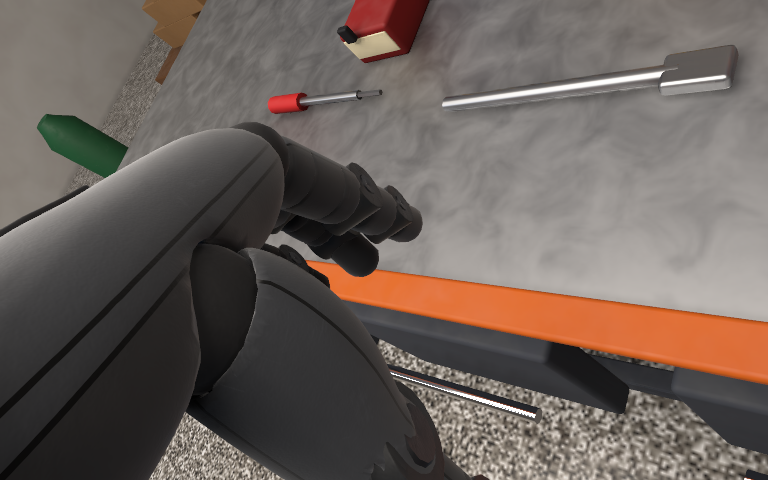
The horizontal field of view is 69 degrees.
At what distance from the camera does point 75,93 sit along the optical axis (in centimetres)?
443.9

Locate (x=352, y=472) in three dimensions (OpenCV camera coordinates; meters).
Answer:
(-0.005, 0.041, 0.097)

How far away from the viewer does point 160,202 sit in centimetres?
8.7

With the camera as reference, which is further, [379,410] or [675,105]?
[675,105]

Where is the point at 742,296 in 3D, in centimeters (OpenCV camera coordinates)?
(24.6, 3.9, 38.1)

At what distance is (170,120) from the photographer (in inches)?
47.82

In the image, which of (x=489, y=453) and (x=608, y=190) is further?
(x=489, y=453)

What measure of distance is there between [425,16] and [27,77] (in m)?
4.490

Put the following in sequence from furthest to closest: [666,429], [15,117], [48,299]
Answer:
1. [15,117]
2. [666,429]
3. [48,299]

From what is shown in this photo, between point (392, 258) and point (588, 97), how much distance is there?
0.256 metres

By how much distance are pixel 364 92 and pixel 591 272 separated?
43.3cm

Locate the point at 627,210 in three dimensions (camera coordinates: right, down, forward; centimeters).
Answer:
(20.2, -2.4, 46.0)

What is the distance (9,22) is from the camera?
4094 millimetres

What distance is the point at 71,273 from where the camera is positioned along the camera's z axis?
2.65 inches

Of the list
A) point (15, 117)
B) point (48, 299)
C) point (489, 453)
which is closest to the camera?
point (48, 299)

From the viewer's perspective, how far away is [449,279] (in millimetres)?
532

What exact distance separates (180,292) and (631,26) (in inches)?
22.73

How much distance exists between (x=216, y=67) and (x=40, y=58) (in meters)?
3.955

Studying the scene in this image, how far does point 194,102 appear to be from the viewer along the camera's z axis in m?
1.172

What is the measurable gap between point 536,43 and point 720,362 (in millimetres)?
391

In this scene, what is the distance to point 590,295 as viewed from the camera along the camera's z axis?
449 mm

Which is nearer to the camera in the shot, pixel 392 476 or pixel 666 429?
pixel 392 476

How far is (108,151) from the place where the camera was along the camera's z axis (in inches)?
130.11
